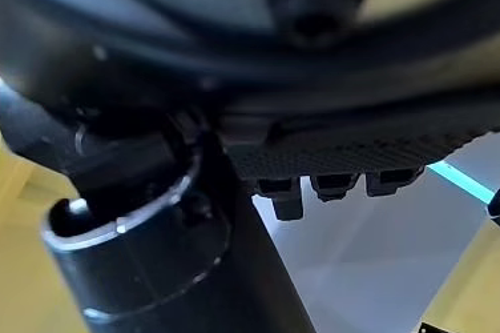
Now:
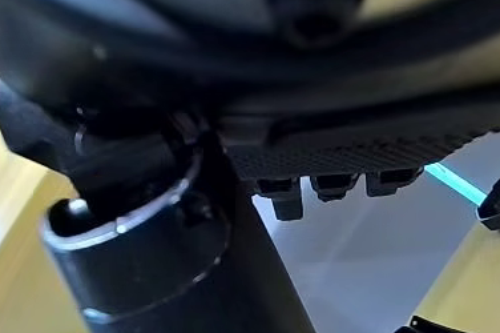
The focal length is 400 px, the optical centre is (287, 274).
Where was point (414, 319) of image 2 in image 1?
[422, 326]
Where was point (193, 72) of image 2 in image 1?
on the gripper
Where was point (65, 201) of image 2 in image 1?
on the gripper
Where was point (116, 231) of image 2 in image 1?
on the gripper
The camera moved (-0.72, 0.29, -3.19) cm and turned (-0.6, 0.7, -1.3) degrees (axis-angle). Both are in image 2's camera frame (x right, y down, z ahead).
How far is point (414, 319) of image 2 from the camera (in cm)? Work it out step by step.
In image 1: (422, 326)
Lens distortion: small
With the camera's turn undone = (422, 326) rotated by (0.6, -0.7, 1.3) degrees = (415, 325)
Shift in y = 325 - 319 = 6 px, too small to triangulate
Estimated depth ≈ 51.3 cm
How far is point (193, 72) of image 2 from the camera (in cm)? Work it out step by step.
In image 1: it moves with the camera, so can't triangulate
Estimated depth ≈ 4.6 cm
